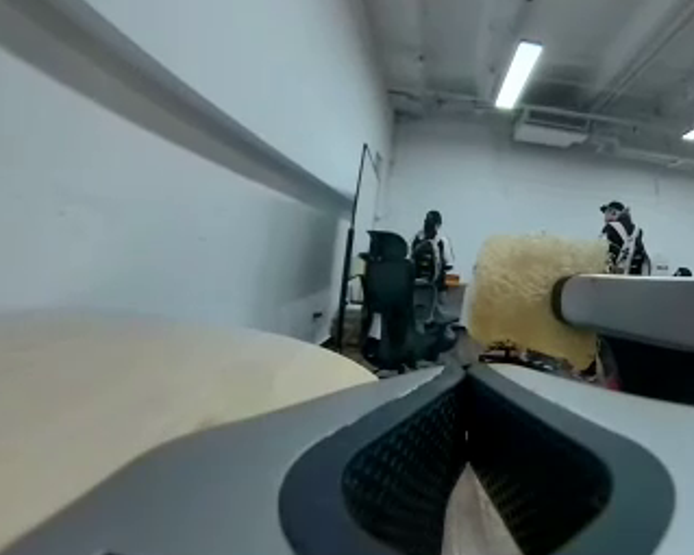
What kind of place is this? It's an indoor workspace with plain white walls and a ceiling with strip lights.
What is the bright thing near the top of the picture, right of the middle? A ceiling strip light
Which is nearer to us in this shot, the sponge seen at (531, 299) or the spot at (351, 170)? the sponge seen at (531, 299)
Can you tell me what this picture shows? A gripper's grey and black jaws fill the foreground beside a pale rounded surface and a yellowish spongy block, with office chairs and two people in a white-walled room behind.
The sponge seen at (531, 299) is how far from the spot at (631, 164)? about 17.0 feet
